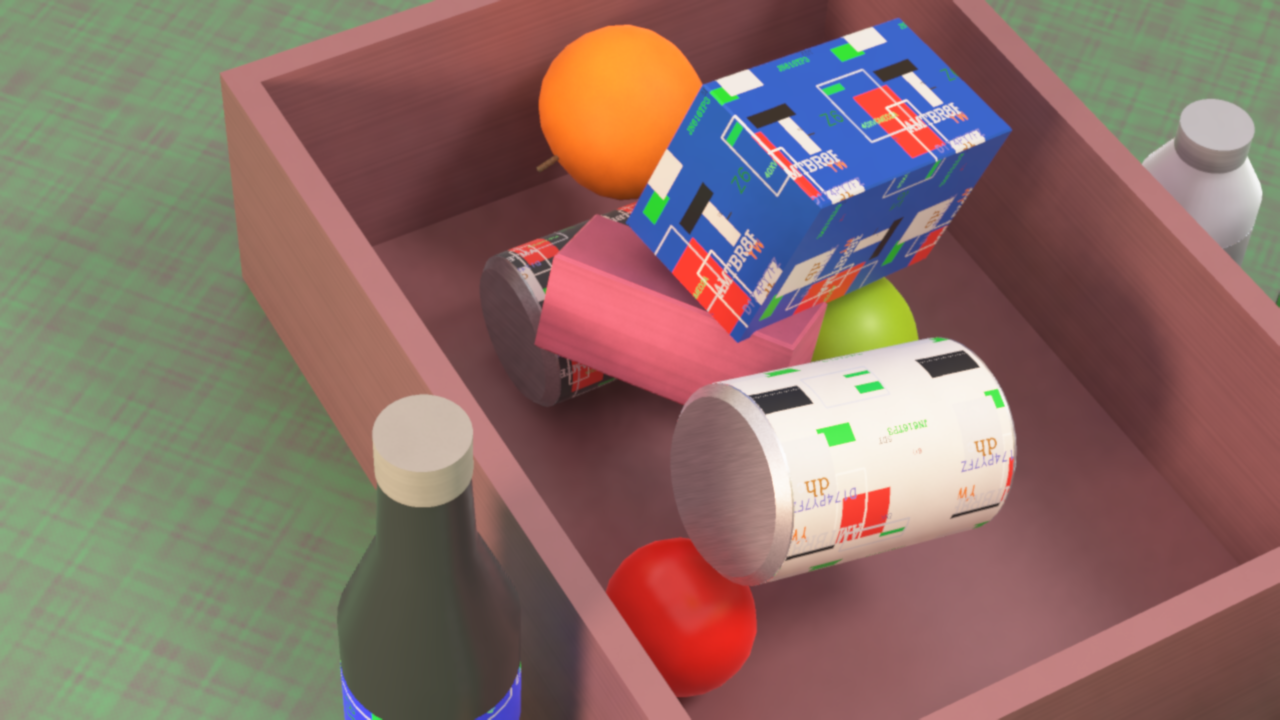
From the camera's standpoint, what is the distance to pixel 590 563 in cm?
103.2

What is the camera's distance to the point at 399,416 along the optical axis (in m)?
0.782

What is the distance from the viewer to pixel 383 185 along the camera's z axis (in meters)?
1.116

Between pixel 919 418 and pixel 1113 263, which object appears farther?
pixel 1113 263

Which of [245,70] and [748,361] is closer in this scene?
[748,361]

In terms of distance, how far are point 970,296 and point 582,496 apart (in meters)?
0.204

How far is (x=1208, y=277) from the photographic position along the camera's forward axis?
990mm

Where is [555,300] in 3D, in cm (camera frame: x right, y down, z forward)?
(-3.2, -2.3, 99.5)

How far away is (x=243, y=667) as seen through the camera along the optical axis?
0.996m

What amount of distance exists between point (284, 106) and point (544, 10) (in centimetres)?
11.9

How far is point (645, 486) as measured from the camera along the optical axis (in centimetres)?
105.8

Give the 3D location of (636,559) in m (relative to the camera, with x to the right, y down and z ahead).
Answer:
(-0.001, 0.074, 0.969)

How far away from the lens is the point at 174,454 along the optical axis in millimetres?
1063

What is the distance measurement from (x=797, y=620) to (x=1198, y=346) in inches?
7.45

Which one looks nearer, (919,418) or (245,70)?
(919,418)

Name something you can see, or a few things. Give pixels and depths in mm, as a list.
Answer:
- bottle (428, 583): 809 mm
- can (841, 459): 914 mm

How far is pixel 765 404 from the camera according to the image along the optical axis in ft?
2.997

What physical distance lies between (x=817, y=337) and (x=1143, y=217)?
136 millimetres
